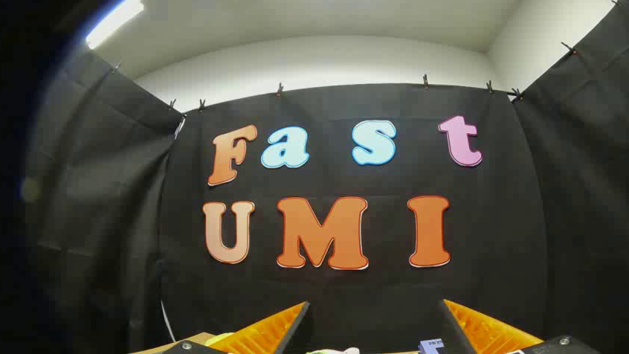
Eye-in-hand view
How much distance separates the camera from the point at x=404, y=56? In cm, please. About 203 cm.
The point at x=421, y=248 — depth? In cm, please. About 81 cm.
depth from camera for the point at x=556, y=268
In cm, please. About 53 cm.
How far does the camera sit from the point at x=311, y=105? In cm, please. About 125 cm.
